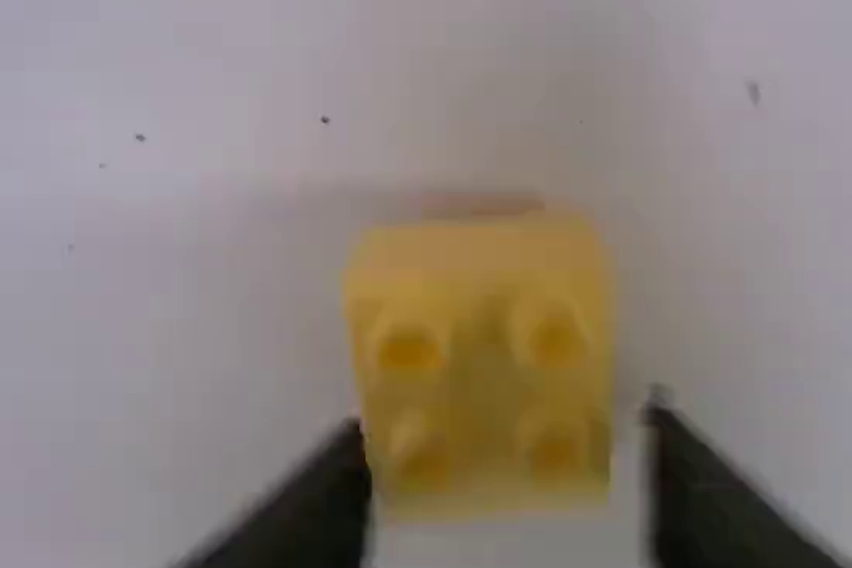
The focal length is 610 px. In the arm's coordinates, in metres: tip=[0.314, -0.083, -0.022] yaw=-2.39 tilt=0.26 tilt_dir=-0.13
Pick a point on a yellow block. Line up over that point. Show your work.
Yellow block: pixel (482, 359)
Spot straight below the gripper: (512, 444)
Error right in the picture ≈ -0.001 m
Error up in the picture ≈ 0.024 m
Picture right, in the arm's axes = (cos(yaw), sin(yaw)) = (cos(-2.39), sin(-2.39)) = (-0.731, -0.683)
Picture up, in the arm's axes = (-sin(yaw), cos(yaw)) = (0.683, -0.731)
Move = error right × picture right + error up × picture up = -0.001 × (-0.731, -0.683) + 0.024 × (0.683, -0.731) = (0.017, -0.017) m
New position = tip + move = (0.314, -0.083) + (0.017, -0.017) = (0.331, -0.100) m
Length of the move = √(0.017² + (-0.017)²) = 0.024 m
Lined up before the move (within 0.02 m)? 0.024 ≥ 0.02, so no
